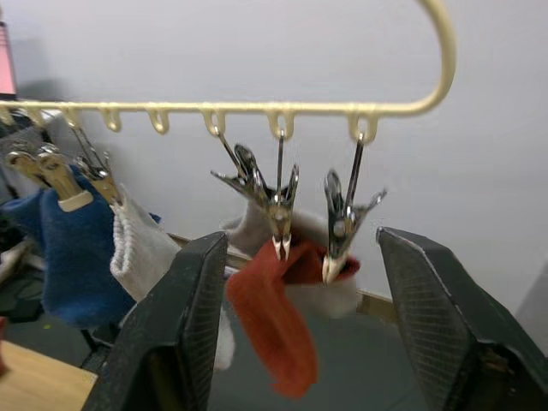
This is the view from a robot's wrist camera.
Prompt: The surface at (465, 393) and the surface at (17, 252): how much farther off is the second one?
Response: 105.7 cm

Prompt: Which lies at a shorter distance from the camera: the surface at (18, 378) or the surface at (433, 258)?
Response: the surface at (433, 258)

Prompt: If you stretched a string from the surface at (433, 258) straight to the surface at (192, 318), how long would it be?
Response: 5.4 cm

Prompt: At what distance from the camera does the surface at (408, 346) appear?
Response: 8.3 cm

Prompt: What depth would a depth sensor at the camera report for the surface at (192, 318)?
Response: 6.5 cm

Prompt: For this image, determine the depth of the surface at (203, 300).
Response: 7.2 cm

